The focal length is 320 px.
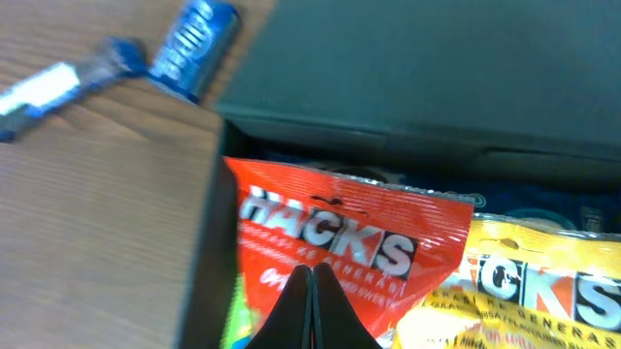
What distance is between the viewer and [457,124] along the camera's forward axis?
0.129 m

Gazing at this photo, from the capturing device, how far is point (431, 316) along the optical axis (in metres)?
0.147

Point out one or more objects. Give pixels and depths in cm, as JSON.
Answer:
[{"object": "red packet", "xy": [340, 243], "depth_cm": 14.2}]

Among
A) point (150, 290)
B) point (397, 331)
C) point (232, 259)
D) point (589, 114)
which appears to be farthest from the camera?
point (150, 290)

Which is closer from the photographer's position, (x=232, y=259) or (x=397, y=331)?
(x=397, y=331)

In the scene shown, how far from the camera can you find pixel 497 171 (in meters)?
0.145

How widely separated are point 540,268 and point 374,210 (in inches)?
3.04

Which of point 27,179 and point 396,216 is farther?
point 27,179

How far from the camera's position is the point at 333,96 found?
14.4 cm

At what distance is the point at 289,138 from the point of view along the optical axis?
0.160 m

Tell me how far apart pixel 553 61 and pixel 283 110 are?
12.6 cm

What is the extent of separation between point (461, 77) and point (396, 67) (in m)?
0.030

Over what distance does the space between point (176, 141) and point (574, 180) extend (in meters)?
0.245

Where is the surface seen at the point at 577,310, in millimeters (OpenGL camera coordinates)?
(112, -57, -129)

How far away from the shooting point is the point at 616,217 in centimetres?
13.7

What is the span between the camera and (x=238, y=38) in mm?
247

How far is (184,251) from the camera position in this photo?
226mm

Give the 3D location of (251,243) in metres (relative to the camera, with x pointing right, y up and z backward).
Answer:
(-0.027, -0.035, -0.155)
